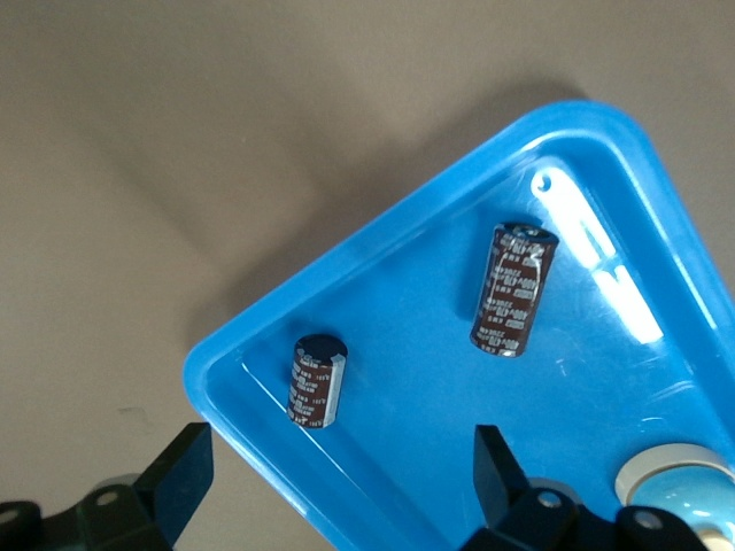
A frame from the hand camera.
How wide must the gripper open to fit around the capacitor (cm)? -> Close to 2.6 centimetres.
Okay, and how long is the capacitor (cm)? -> Maybe 5.2 centimetres.
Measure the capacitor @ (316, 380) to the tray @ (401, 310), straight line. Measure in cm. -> Estimated: 6.0 centimetres.
